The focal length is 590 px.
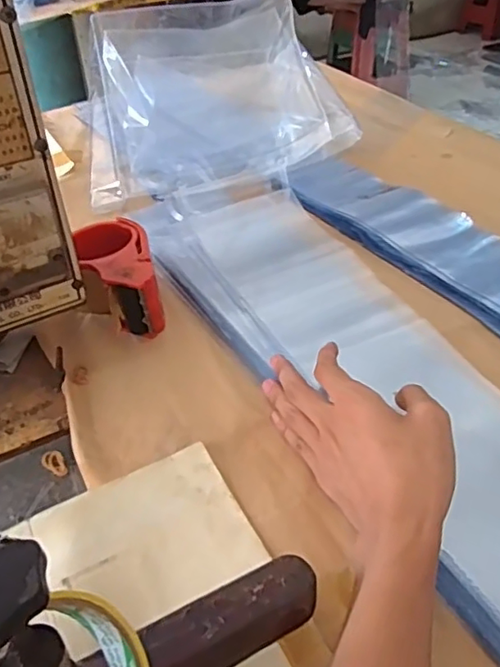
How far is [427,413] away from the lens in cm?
36.9

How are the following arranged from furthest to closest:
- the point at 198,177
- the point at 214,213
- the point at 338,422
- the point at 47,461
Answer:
the point at 198,177 > the point at 214,213 > the point at 47,461 > the point at 338,422

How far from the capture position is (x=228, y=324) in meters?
0.518

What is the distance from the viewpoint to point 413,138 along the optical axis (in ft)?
2.684

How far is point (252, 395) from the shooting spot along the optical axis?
0.475 m

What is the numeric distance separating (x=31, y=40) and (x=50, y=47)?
7.7 centimetres

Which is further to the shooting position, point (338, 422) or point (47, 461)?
point (47, 461)

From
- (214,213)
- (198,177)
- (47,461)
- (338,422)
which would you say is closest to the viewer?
(338,422)

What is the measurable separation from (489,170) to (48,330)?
0.583 meters

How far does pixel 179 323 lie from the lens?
0.547m

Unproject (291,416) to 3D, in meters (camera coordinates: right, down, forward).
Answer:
(0.029, 0.058, 0.426)

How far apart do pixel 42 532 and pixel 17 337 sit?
216 mm

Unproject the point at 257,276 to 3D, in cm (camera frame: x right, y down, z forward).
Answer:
(0.7, -5.4, 55.2)

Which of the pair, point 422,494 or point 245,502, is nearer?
point 422,494

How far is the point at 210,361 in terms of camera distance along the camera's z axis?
0.508 metres

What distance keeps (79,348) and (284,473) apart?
0.224m

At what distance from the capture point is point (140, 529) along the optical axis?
387mm

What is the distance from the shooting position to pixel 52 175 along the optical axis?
1.259 feet

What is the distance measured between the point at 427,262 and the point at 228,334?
21.3cm

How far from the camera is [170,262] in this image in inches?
23.47

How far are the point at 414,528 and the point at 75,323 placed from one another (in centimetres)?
36.1

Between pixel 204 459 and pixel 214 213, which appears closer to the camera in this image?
pixel 204 459

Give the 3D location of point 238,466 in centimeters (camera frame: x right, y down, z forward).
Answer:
(-0.8, 9.3, 42.4)
